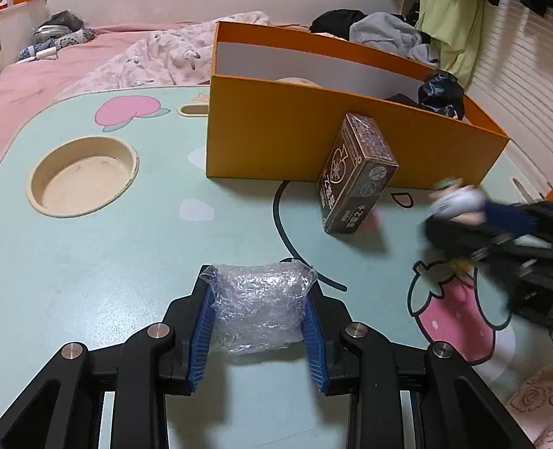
Who's closer to the camera, the brown patterned carton at (356, 175) or the spot at pixel (410, 236)? The brown patterned carton at (356, 175).
Who's closer to the camera, the spot at pixel (77, 214) or the worktop at (66, 273)? The worktop at (66, 273).
Who's closer to the camera, the spot at pixel (388, 77) or the spot at pixel (217, 96)? The spot at pixel (217, 96).
Who's closer to the camera, the spot at pixel (371, 323) or the spot at pixel (350, 23)? The spot at pixel (371, 323).
how far away is the spot at pixel (117, 93) from the camera in this shot
Use centimeters. 22.0cm.
Give me the direct distance from the brown patterned carton at (356, 175) to the spot at pixel (217, 96). Use centimeters. 7.6cm.
